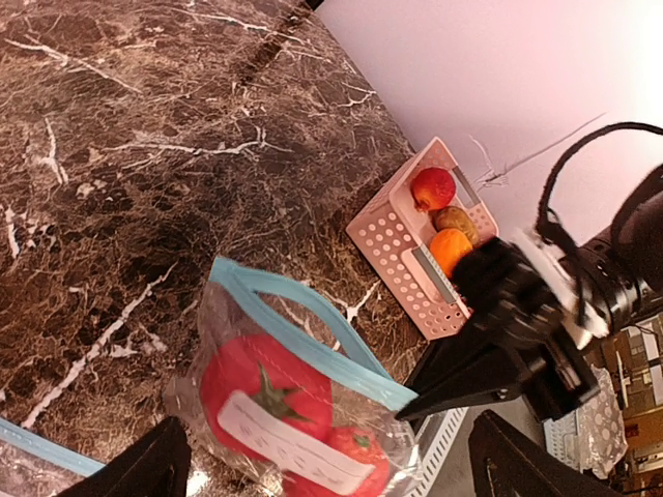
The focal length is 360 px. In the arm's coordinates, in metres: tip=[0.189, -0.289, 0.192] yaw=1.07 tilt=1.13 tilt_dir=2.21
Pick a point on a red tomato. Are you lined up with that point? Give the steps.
Red tomato: pixel (350, 440)
Going straight down, the gripper lands at: (159, 430)
Error right in the image ~ 0.068 m
Error up in the image ~ 0.001 m
Image right, in the arm's axes = (cos(yaw), sin(yaw)) = (cos(1.07), sin(1.07)) = (0.480, 0.877)
Image up, in the arm's axes = (-sin(yaw), cos(yaw)) = (-0.877, 0.480)
Move = error right * image right + error up * image up = 0.068 * (0.480, 0.877) + 0.001 * (-0.877, 0.480) = (0.032, 0.060) m
New position = tip + move = (0.189, -0.289) + (0.032, 0.060) = (0.221, -0.229) m
Length of the move = sqrt(0.032**2 + 0.060**2) = 0.068 m
Lined up (within 0.02 m)? 0.068 >= 0.02, so no
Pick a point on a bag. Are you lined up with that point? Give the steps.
Bag: pixel (295, 413)
Going straight down, the gripper lands at: (159, 430)
Error right in the image ~ 0.040 m
Error up in the image ~ 0.015 m
Image right, in the arm's axes = (cos(yaw), sin(yaw)) = (cos(1.07), sin(1.07)) = (0.480, 0.877)
Image up, in the arm's axes = (-sin(yaw), cos(yaw)) = (-0.877, 0.480)
Move = error right * image right + error up * image up = 0.040 * (0.480, 0.877) + 0.015 * (-0.877, 0.480) = (0.006, 0.042) m
New position = tip + move = (0.189, -0.289) + (0.006, 0.042) = (0.195, -0.247) m
Length of the move = sqrt(0.006**2 + 0.042**2) = 0.042 m
Lined up (within 0.02 m)? 0.042 >= 0.02, so no
